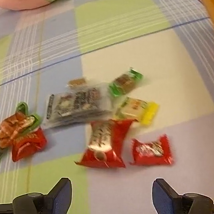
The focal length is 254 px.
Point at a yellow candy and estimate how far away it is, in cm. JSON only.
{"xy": [138, 110], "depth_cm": 26.9}
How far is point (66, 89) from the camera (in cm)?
33.9
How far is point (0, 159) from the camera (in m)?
0.300
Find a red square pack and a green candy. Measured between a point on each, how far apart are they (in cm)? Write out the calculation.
Red square pack: pixel (151, 150), depth ≈ 23.1 cm
Green candy: pixel (124, 83), depth ≈ 29.6 cm
Gap across the image ≈ 7.6 cm
Depth gap = 29.6 − 23.1 = 6.5 cm
Total distance = √(gap across the image² + depth gap²) = √(7.6² + 6.5²) = 10.0 cm
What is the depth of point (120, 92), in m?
0.295
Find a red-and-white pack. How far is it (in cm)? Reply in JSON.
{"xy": [106, 143], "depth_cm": 23.2}
